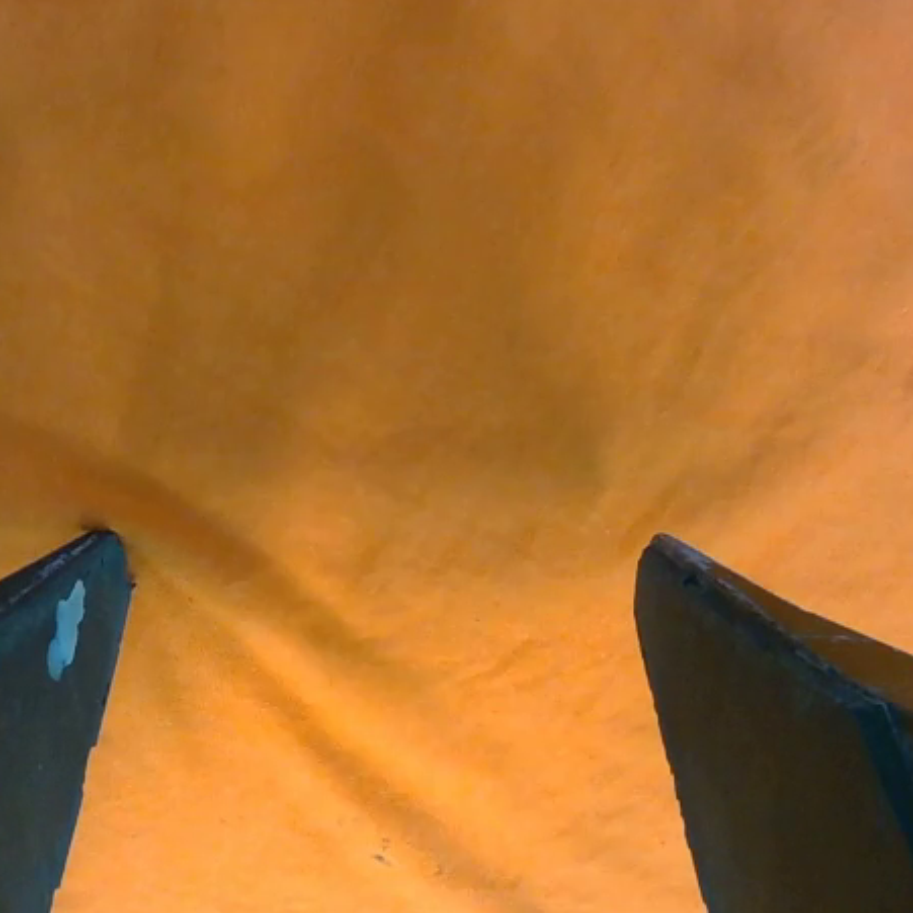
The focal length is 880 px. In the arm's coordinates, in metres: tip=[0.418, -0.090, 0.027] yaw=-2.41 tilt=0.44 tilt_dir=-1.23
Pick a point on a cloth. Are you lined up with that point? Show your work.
Cloth: at (385, 276)
Spot straight below the gripper: (361, 520)
Gap right in the image ≈ 0.004 m
Gap up in the image ≈ 0.045 m
Image right, in the arm's axes = (cos(yaw), sin(yaw)) = (cos(-2.41), sin(-2.41)) = (-0.744, -0.668)
Image up, in the arm's axes = (-sin(yaw), cos(yaw)) = (0.668, -0.744)
Move = gap right * image right + gap up * image up = 0.004 * (-0.744, -0.668) + 0.045 * (0.668, -0.744) = (0.027, -0.036) m
Target = tip + move = (0.418, -0.090) + (0.027, -0.036) = (0.445, -0.126) m
Distance to move = sqrt(0.027^2 + (-0.036)^2) = 0.045 m
Lined up (within 0.02 m)? 0.045 >= 0.02, so no
